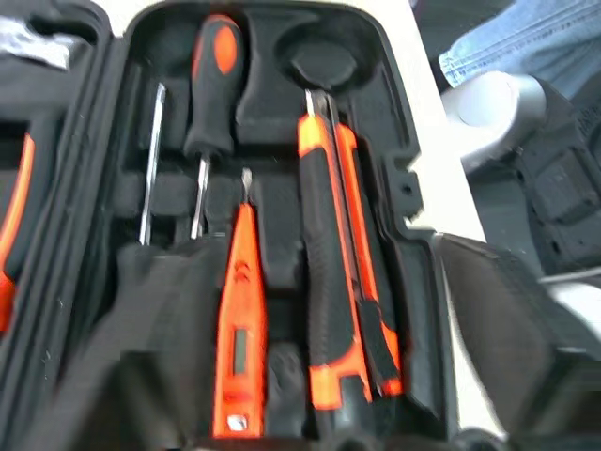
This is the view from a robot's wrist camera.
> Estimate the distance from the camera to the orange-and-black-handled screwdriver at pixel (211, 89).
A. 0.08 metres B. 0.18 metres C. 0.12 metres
B
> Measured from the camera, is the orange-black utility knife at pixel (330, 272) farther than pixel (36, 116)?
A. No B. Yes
A
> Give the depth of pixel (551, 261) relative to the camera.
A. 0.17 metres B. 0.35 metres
B
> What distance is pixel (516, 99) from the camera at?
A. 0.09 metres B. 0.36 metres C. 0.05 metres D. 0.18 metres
B
